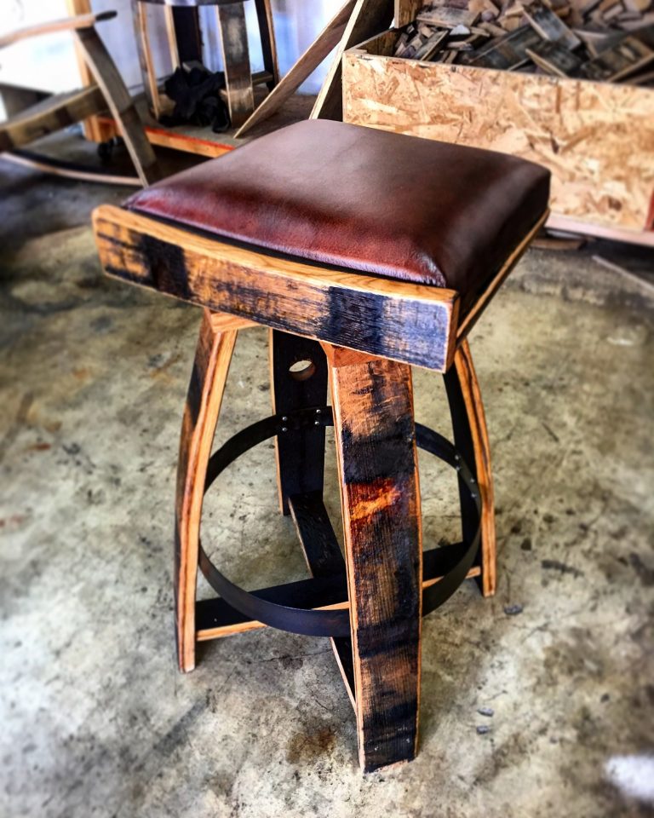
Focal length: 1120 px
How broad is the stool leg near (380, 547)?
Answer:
About 0.09 m
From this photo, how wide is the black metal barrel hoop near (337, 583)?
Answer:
About 0.40 m
